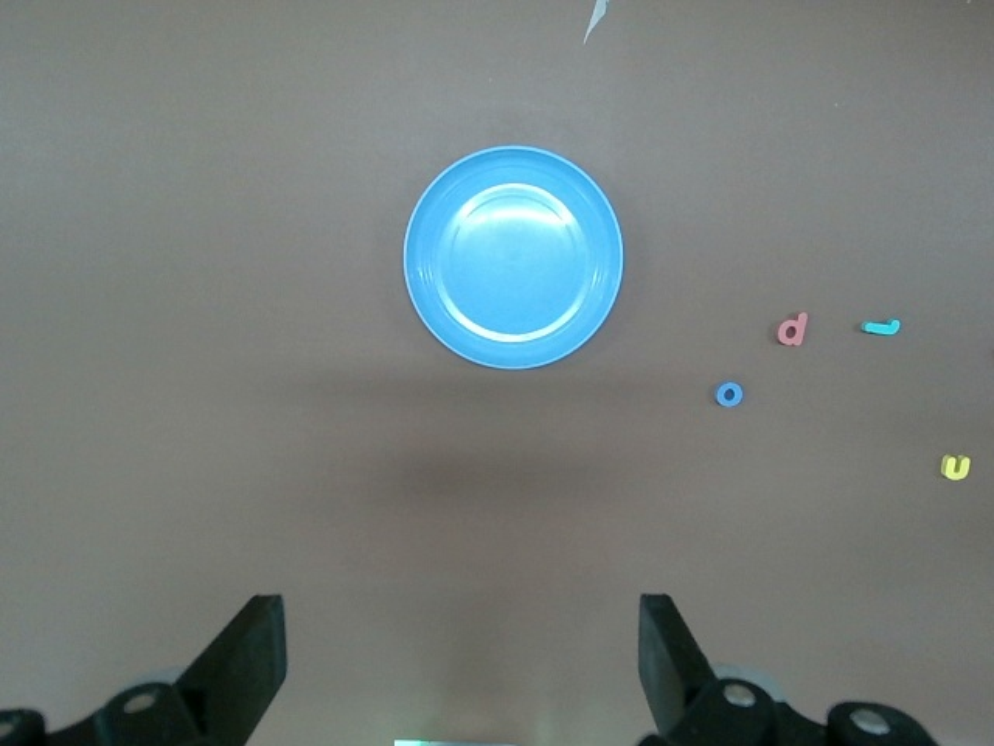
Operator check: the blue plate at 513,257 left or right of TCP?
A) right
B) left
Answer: A) right
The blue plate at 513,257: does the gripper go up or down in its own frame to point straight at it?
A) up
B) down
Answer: A) up
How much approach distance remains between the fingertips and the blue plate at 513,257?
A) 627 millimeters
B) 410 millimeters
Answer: B) 410 millimeters
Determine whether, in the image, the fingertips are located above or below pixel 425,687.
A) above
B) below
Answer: A) above
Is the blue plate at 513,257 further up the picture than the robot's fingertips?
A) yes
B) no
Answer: A) yes
